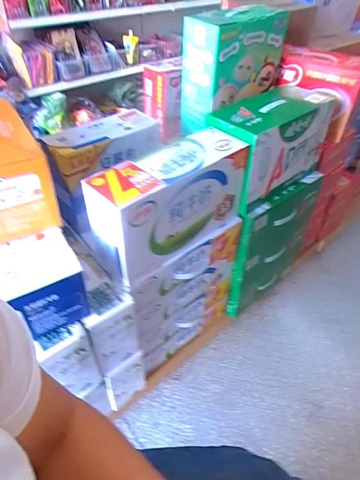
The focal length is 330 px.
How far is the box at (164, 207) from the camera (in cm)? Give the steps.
Edges: (91, 247), (246, 143)
True size ~ 40.0 cm
Apparent size = sqrt((246 - 91)**2 + (247 - 143)**2) = 187 px
Distance = focal length * true size / apparent size = 330 * 40.0 / 187 = 70.6 cm
